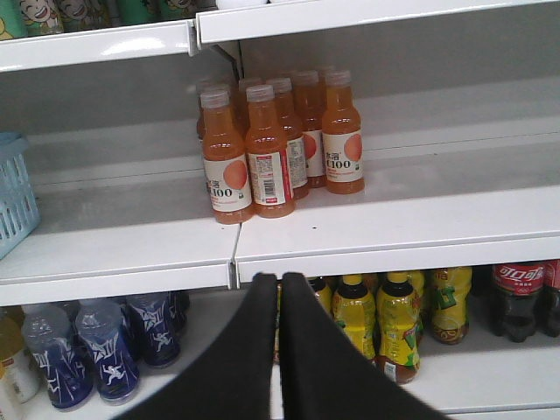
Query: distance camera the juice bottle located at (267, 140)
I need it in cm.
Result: Approximately 62.9 cm
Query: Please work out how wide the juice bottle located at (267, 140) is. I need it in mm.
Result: Approximately 57 mm
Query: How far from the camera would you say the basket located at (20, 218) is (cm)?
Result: Approximately 68.4 cm
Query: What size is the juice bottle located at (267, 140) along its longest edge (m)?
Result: Approximately 0.198 m
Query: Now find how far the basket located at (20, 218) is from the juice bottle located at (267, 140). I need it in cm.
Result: Approximately 40.7 cm
